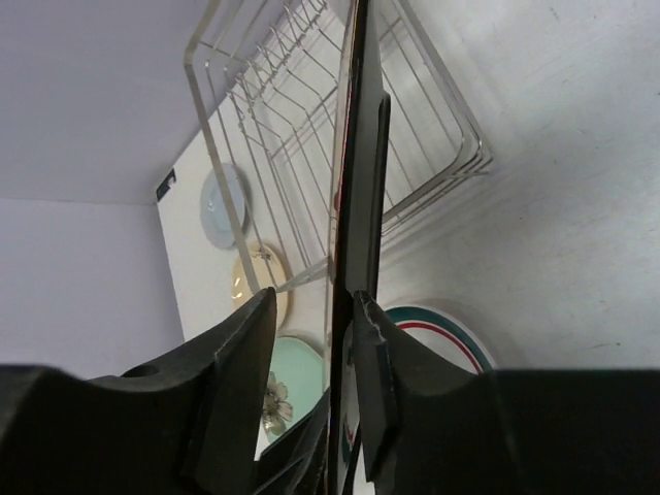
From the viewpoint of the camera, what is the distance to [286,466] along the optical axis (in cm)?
21.1

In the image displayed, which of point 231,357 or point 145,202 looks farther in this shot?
point 145,202

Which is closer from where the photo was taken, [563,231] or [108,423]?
[108,423]

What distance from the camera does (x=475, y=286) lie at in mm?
406

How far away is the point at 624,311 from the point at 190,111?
0.726 metres

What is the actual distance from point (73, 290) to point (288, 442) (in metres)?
0.769

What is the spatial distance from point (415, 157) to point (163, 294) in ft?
2.322

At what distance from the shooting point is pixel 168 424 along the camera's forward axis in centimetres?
5.2

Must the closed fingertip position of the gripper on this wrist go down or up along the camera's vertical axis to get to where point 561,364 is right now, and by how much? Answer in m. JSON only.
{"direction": "down", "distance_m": 0.081}

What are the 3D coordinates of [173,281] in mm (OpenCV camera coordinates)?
(-352, 62, 906)

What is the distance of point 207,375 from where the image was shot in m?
0.072

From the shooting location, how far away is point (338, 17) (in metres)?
0.467

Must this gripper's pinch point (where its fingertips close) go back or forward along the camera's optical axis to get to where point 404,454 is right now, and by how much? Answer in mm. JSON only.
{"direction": "back", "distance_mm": 84}

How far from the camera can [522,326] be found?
0.375 metres

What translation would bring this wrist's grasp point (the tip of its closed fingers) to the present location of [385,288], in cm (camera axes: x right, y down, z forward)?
(7.2, 2.5, 33.8)

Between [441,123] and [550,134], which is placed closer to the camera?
[550,134]

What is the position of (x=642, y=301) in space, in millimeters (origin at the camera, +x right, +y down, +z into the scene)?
(242, 37, 309)

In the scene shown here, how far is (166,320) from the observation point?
912mm

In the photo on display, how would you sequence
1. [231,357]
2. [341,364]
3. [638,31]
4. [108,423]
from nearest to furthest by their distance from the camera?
[108,423], [231,357], [341,364], [638,31]

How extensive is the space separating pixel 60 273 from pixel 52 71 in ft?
1.334

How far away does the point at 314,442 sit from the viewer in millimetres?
197

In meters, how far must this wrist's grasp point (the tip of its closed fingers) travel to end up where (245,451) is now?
0.061

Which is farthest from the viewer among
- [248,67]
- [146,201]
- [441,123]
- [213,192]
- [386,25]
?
[146,201]

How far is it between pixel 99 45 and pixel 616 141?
64.1 cm

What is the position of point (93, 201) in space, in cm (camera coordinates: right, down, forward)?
(-53.5, -11.7, 90.5)

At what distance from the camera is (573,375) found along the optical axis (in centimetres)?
3.5

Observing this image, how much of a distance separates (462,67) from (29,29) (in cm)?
54.0
